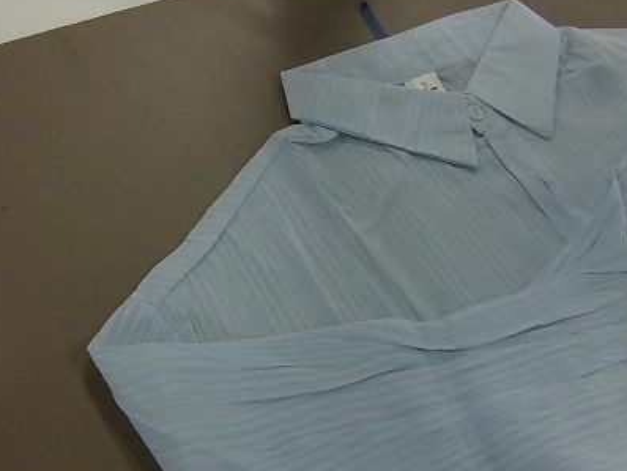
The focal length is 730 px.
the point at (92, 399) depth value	0.35 m
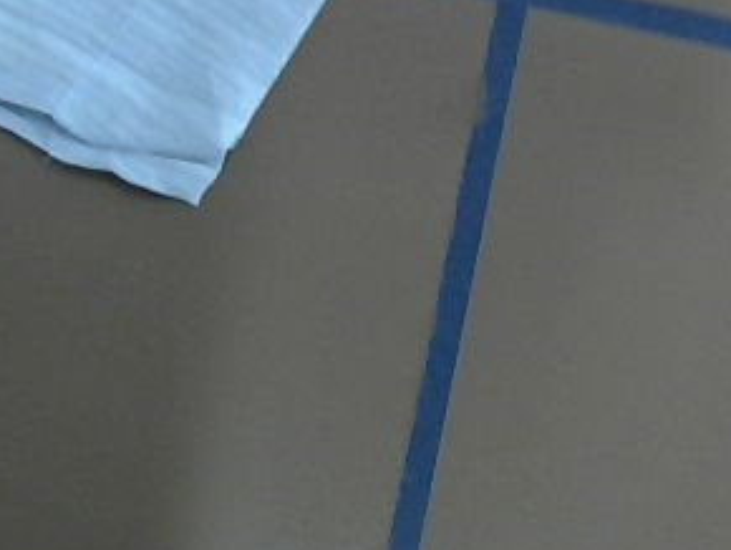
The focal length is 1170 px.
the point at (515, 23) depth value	0.37 m
